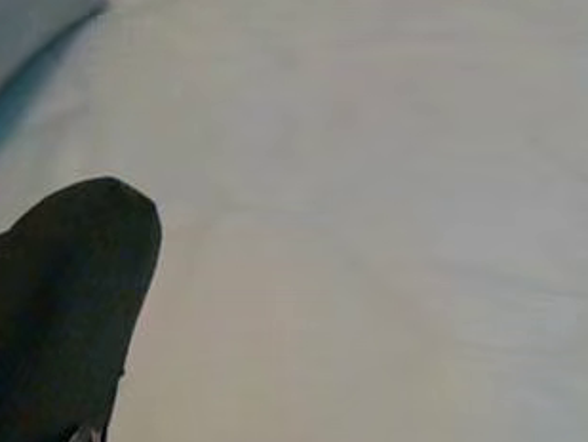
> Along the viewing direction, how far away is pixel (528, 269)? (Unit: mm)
~293 mm
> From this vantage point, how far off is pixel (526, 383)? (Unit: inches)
~10.1 in
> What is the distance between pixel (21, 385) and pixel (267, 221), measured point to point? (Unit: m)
~0.254 m
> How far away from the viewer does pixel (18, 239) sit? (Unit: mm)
~84 mm
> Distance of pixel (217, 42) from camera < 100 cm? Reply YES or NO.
YES
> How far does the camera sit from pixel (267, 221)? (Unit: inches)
~12.6 in
